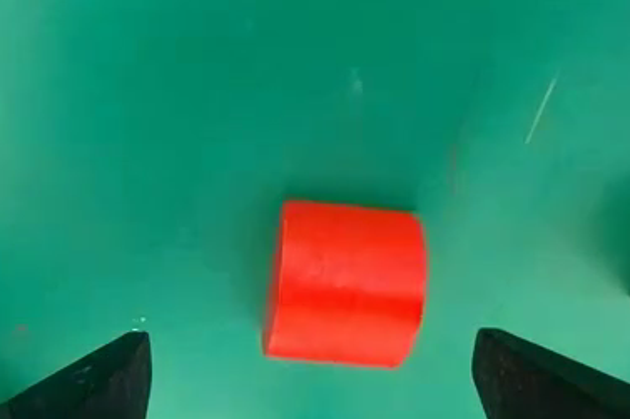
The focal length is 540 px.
### how wide would u say the red block @ (343,282) is
Options: 5.1 cm | 2.9 cm | 8.8 cm
2.9 cm

### From the camera, how far is the red block @ (343,282)?
Options: 10.3 cm | 6.5 cm | 4.1 cm
10.3 cm

